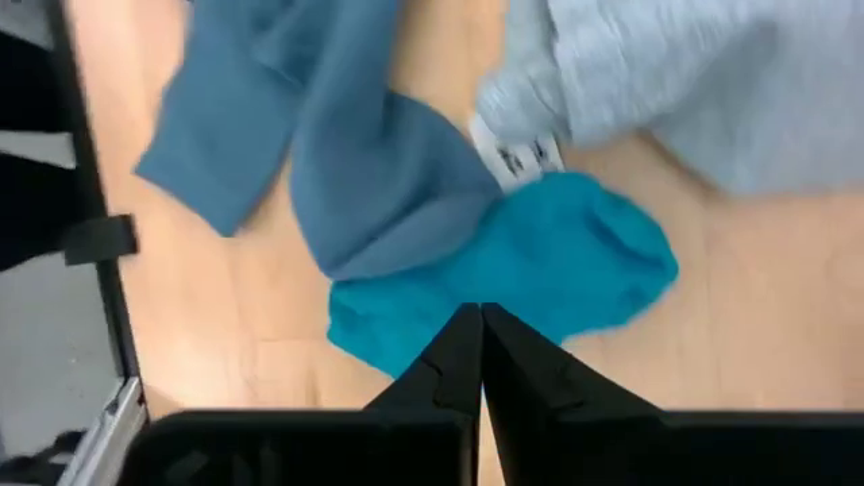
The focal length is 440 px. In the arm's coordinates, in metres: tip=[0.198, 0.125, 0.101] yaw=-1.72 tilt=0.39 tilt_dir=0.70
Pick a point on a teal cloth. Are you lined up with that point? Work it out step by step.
Teal cloth: at (540, 270)
Where the gripper would land: (520, 262)
Error right in the picture: about 0.010 m
Error up in the picture: about -0.004 m
Picture right, in the arm's axes = (cos(yaw), sin(yaw)) = (cos(-1.72), sin(-1.72)) = (-0.149, -0.989)
Picture up, in the arm's axes = (-sin(yaw), cos(yaw)) = (0.989, -0.149)
Move = error right * picture right + error up * picture up = 0.010 * (-0.149, -0.989) + (-0.004) * (0.989, -0.149) = (-0.005, -0.009) m
Goal = tip + move = (0.198, 0.125) + (-0.005, -0.009) = (0.193, 0.116) m
Distance to move = sqrt((-0.005)^2 + (-0.009)^2) = 0.010 m
Lined up (within 0.02 m)? 0.010 < 0.02, so yes
